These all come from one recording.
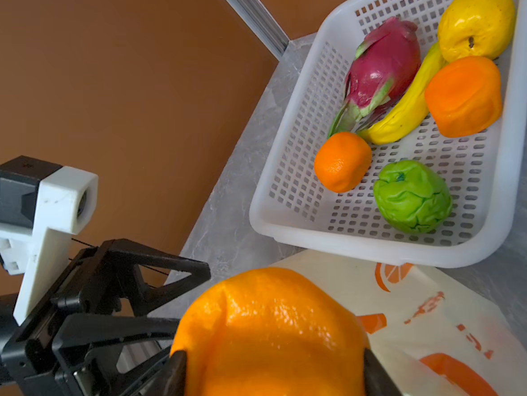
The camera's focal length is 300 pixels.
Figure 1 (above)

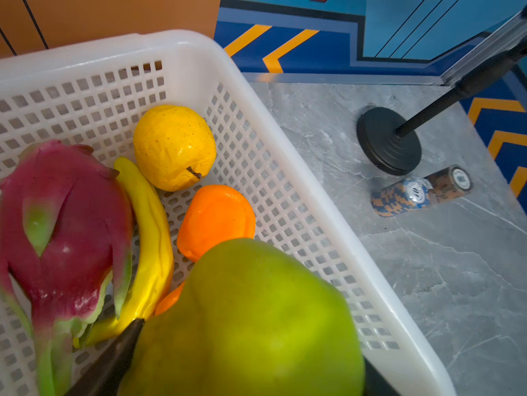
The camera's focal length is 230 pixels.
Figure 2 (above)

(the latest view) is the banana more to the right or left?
Left.

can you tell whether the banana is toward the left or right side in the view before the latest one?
Right.

